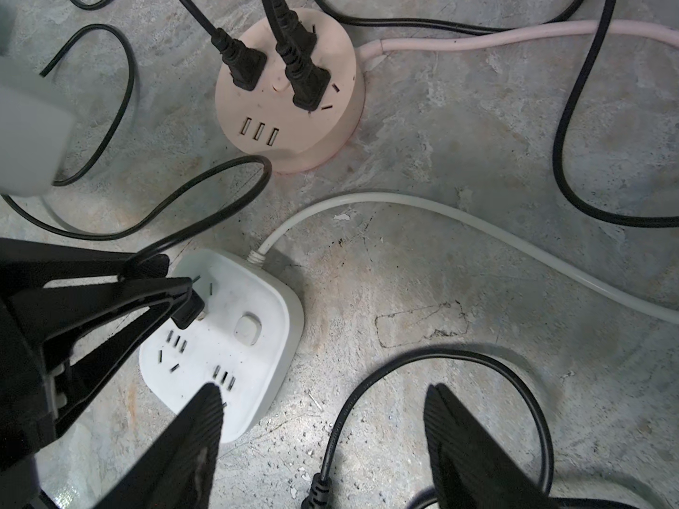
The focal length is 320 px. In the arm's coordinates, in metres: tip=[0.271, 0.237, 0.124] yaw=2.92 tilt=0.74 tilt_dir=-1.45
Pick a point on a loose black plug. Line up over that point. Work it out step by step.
Loose black plug: at (316, 488)
Going straight down, the gripper lands at: (373, 348)
Offset right in the image ≈ -0.033 m
Offset up in the image ≈ -0.072 m
Image right, in the arm's axes = (cos(yaw), sin(yaw)) = (cos(2.92), sin(2.92)) = (-0.976, 0.220)
Image up, in the arm's axes = (-sin(yaw), cos(yaw)) = (-0.220, -0.976)
Move = offset right * image right + offset up * image up = -0.033 * (-0.976, 0.220) + (-0.072) * (-0.220, -0.976) = (0.048, 0.063) m
Goal = tip + move = (0.271, 0.237) + (0.048, 0.063) = (0.319, 0.300) m
Distance to move = sqrt(0.048^2 + 0.063^2) = 0.079 m
Lined up to begin with (within 0.02 m)? 0.079 >= 0.02, so no
